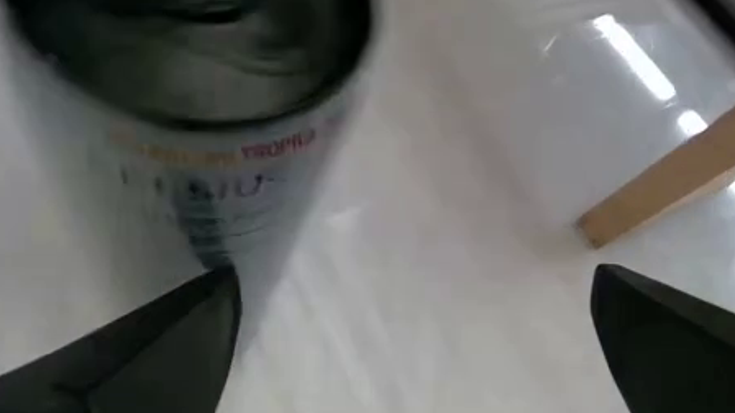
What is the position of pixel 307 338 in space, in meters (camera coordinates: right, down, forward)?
(-0.024, 0.054, 0.219)

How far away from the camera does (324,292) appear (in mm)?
231

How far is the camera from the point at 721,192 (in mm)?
333

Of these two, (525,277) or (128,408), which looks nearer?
(128,408)

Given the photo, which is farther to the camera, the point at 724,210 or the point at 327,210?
the point at 724,210

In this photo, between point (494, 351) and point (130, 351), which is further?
point (494, 351)

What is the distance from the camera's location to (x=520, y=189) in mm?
290

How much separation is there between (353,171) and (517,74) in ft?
0.46

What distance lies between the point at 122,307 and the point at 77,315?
0.050 ft

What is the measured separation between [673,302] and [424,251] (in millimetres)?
168

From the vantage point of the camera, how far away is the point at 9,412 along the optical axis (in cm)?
4.7

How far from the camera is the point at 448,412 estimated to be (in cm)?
22.1

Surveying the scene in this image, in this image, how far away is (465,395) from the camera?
22.6 cm

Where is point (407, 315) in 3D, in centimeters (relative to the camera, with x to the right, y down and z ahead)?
(1.8, 4.8, 23.6)

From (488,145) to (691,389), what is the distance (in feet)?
0.75

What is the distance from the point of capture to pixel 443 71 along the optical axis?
1.042 ft

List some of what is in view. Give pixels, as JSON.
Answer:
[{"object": "can", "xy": [184, 56]}]

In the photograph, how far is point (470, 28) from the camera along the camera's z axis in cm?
34.4
